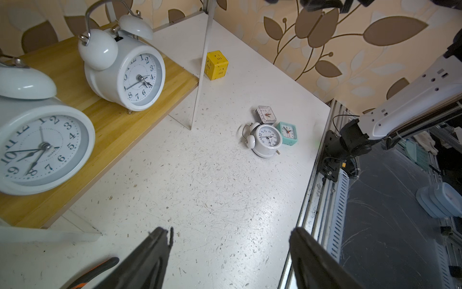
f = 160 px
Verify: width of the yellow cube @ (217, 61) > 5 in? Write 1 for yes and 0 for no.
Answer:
0
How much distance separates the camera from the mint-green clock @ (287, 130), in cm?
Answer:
Around 51.3 cm.
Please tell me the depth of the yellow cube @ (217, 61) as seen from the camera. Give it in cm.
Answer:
Roughly 50.9 cm.
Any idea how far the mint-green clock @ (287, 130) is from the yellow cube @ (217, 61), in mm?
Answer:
About 304 mm.
